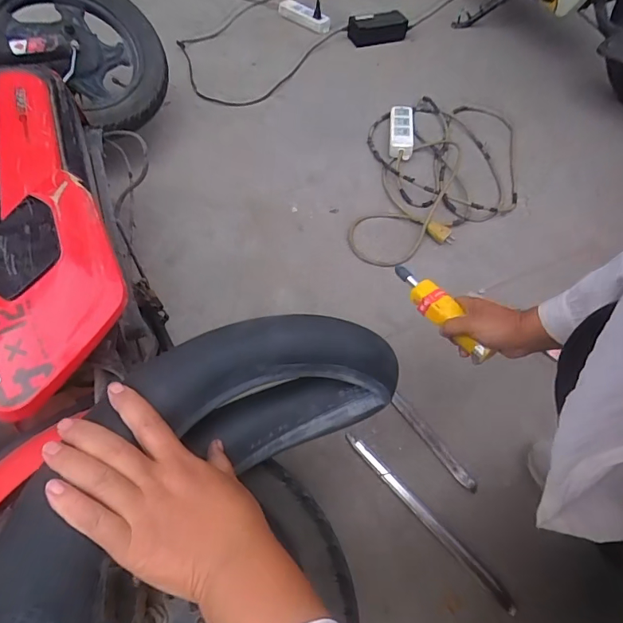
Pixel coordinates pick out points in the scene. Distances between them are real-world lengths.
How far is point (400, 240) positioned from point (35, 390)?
690 mm

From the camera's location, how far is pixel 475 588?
558 millimetres

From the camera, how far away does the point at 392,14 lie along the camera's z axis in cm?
142.0

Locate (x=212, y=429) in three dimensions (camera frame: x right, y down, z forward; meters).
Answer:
(-0.093, 0.110, 0.414)

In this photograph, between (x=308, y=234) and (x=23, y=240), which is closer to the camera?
(x=23, y=240)

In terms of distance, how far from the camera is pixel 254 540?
288 millimetres

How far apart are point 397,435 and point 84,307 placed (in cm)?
46.2

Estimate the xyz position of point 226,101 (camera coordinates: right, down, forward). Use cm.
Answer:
(-22.1, -54.7, 115.6)

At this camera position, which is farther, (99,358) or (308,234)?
(308,234)

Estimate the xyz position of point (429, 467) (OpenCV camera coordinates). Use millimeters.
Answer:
(172, 228, 651)

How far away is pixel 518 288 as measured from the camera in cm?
87.5

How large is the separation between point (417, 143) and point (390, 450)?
75.9cm

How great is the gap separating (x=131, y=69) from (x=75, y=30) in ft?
0.44

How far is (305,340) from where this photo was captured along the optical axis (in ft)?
1.36

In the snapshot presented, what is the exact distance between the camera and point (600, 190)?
106.6 cm

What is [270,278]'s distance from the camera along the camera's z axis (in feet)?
2.70

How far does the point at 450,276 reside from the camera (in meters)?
0.86

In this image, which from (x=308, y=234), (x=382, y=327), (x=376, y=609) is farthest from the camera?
(x=308, y=234)

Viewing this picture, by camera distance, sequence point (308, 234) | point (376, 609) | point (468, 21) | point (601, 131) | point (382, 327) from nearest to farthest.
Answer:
point (376, 609), point (382, 327), point (308, 234), point (601, 131), point (468, 21)

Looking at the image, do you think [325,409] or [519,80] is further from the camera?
[519,80]

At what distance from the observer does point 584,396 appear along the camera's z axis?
33.1 cm

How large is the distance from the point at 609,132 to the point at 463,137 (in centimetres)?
42.0

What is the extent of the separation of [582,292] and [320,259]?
48.4 centimetres
